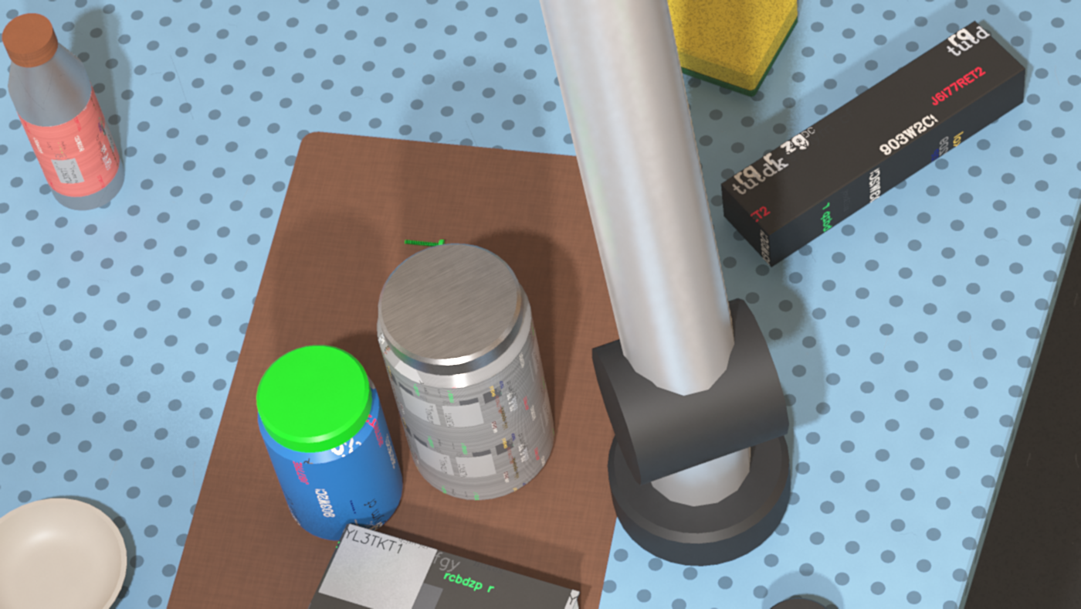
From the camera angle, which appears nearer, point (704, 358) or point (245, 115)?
point (704, 358)

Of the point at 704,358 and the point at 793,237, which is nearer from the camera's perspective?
the point at 704,358

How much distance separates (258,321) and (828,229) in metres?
0.344

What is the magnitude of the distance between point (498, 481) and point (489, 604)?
0.083 meters

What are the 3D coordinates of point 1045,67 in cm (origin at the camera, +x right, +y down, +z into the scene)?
(30.9, -14.5, 172.4)

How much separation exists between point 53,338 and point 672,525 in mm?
408

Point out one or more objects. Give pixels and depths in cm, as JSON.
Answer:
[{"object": "jar", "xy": [328, 441], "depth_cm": 150.5}]

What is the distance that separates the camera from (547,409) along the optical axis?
5.186ft

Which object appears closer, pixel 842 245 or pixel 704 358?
pixel 704 358

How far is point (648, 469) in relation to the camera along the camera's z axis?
147.4 cm

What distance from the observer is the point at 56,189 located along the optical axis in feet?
5.679

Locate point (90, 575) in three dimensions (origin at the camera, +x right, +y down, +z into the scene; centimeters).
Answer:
(-25.5, 15.3, 159.7)

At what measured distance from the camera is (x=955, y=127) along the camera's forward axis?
1681mm

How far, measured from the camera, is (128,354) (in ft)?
5.516

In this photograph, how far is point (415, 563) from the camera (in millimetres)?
1546

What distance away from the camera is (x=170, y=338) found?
1.684 meters

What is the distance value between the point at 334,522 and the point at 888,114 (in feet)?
1.347

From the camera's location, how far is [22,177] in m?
1.762
